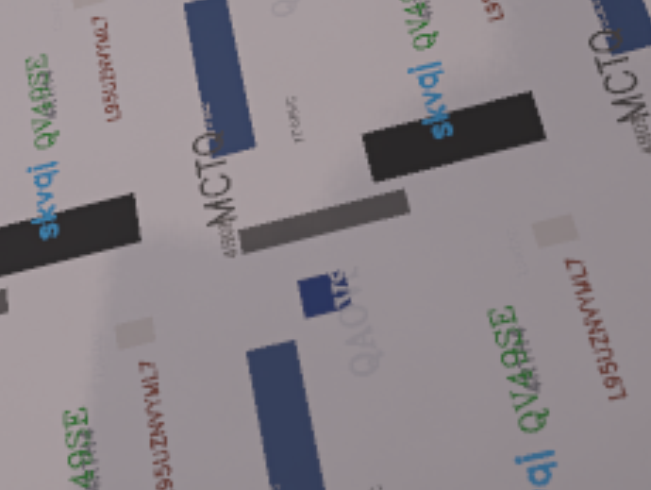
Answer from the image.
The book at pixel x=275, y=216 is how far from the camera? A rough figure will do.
The distance between the camera and the book at pixel x=275, y=216 comes out to 16 cm.

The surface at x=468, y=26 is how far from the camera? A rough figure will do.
The distance between the camera and the surface at x=468, y=26 comes out to 16 cm.

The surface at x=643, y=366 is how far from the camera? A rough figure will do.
The distance between the camera and the surface at x=643, y=366 comes out to 14 cm.

